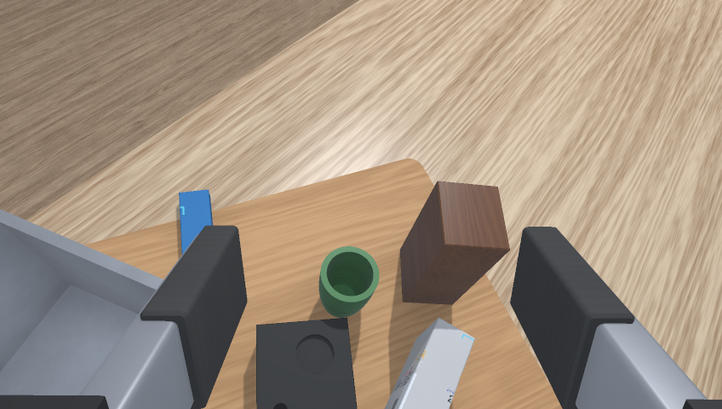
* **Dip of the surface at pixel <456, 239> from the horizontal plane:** 0 degrees
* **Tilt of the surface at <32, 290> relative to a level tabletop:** 90 degrees
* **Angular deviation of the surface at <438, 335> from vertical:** 89 degrees
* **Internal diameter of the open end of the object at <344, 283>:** 3.7 centimetres
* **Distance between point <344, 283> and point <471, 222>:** 14.1 centimetres
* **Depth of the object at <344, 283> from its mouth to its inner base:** 5.9 centimetres
